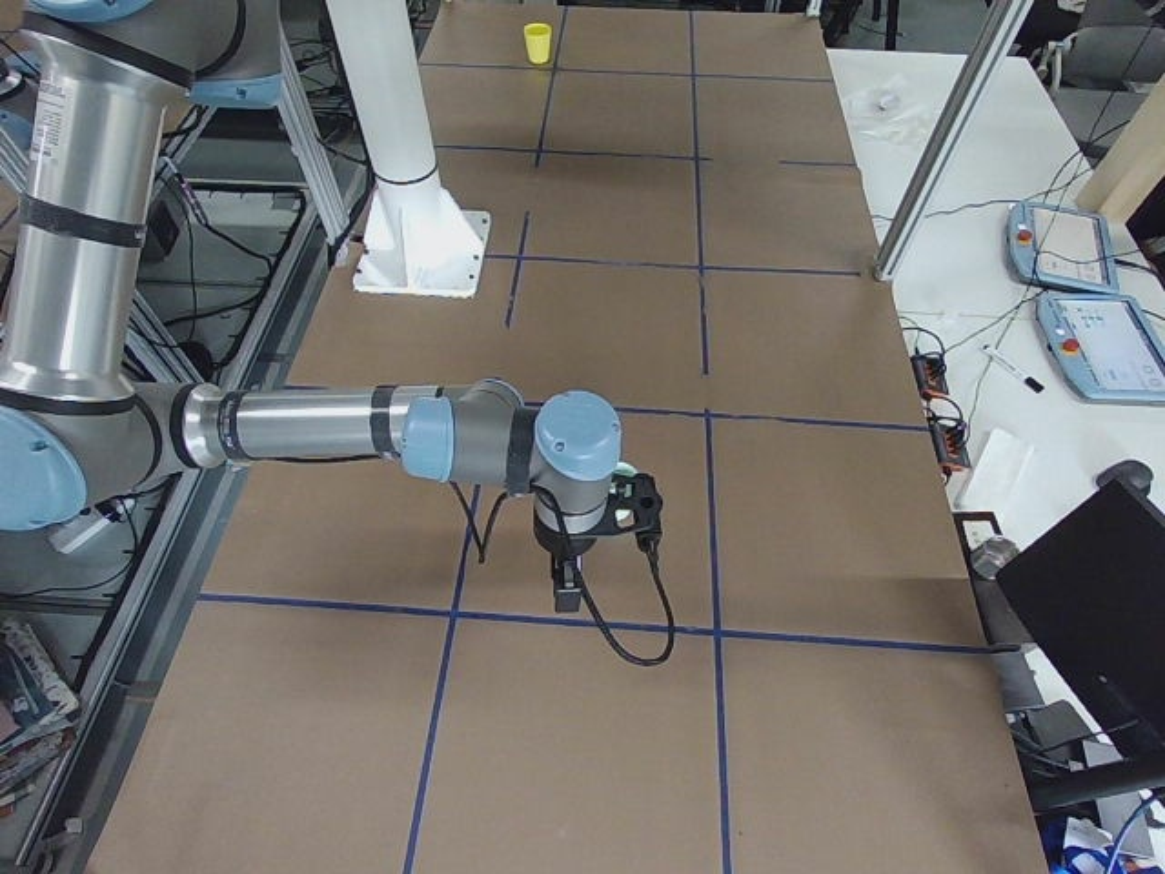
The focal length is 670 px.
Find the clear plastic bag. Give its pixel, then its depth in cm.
(889, 113), 194.9 cm
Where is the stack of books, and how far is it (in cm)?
(39, 707), 152.3 cm
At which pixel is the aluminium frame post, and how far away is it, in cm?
(1000, 33), 101.8 cm
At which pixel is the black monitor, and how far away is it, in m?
(1094, 587), 0.821 m
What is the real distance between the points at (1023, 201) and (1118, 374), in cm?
58.9
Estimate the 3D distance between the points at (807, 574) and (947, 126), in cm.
80.0
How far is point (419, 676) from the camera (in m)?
0.973
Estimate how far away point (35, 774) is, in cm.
152.4
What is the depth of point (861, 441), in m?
1.207
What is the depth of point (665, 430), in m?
1.219
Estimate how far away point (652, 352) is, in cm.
132.4
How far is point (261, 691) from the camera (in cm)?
95.9
